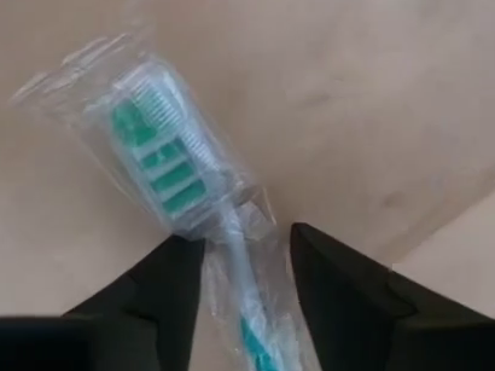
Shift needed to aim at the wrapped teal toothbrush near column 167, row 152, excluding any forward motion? 0.8 inches to the left and 1.1 inches up
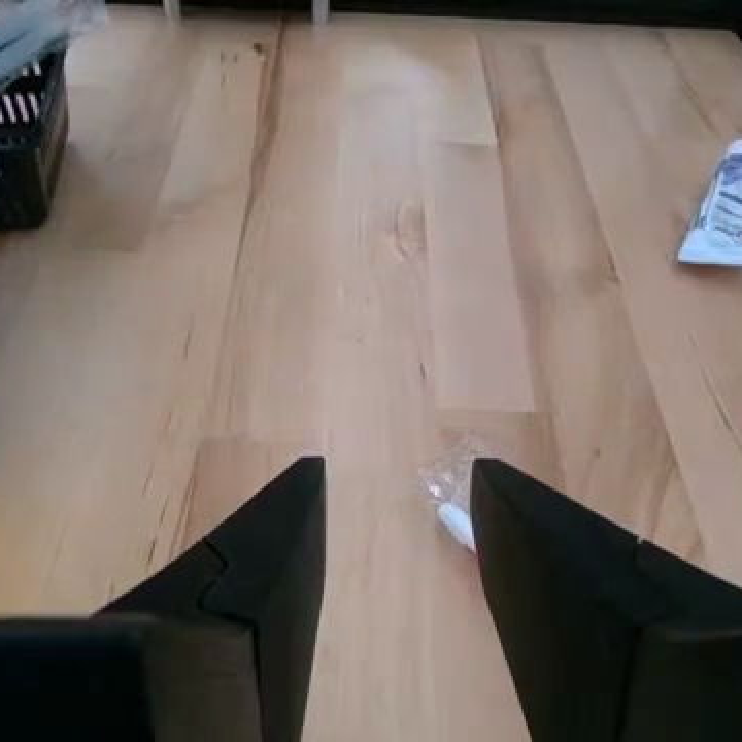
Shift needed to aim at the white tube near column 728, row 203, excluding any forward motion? 7.3 inches to the right and 0.9 inches up
